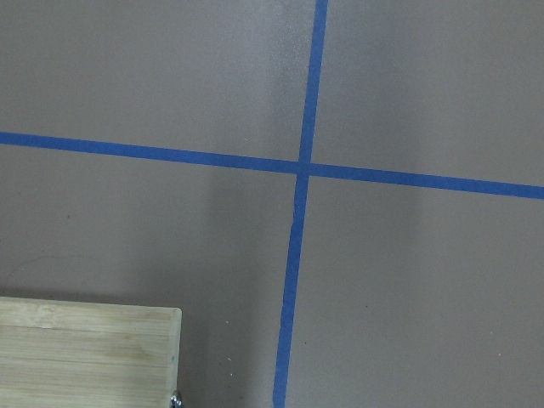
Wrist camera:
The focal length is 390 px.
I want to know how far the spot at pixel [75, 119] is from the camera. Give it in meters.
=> 0.331 meters.
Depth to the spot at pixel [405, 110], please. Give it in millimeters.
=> Roughly 328 millimeters.
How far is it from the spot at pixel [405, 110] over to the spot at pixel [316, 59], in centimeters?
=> About 8.7 centimeters, straight-line.
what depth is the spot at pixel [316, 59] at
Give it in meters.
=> Somewhere near 0.333 meters.
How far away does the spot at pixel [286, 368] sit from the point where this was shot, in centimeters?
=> Approximately 31.1 centimeters.
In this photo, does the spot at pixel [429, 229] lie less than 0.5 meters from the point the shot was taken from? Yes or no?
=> yes
